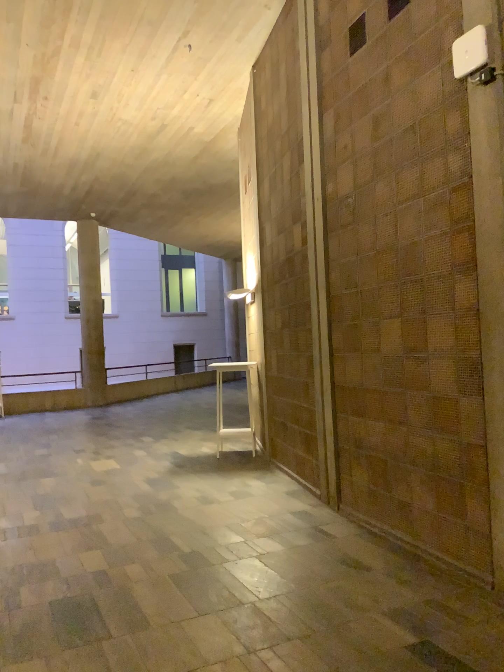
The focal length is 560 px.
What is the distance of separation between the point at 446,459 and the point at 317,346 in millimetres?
1747

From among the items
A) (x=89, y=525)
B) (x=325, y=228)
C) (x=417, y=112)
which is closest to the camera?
(x=417, y=112)

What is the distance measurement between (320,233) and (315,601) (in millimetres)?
2988

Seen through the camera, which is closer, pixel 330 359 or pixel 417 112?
pixel 417 112

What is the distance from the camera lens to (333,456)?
4.76 m

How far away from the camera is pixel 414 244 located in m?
3.67

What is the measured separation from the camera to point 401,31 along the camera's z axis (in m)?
3.74

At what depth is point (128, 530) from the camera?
169 inches

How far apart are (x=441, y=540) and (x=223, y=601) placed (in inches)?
55.5

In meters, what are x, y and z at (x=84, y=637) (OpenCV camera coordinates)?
(-0.83, 1.53, 2.77)

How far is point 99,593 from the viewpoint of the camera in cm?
324

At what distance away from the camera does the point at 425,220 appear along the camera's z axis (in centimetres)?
356

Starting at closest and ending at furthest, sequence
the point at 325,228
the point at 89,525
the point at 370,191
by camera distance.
the point at 370,191
the point at 89,525
the point at 325,228

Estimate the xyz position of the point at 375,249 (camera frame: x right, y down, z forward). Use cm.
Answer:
(91, -58, 410)

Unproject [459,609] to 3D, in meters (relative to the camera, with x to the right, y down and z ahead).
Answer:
(1.08, 1.45, 2.88)

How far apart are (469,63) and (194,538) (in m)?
3.53

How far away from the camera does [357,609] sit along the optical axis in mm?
2941

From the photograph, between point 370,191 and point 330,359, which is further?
point 330,359

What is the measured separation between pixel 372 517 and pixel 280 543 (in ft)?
2.47

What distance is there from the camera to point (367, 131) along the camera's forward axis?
4137 mm

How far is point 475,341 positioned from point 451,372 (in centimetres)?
27

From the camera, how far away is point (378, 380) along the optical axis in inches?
162
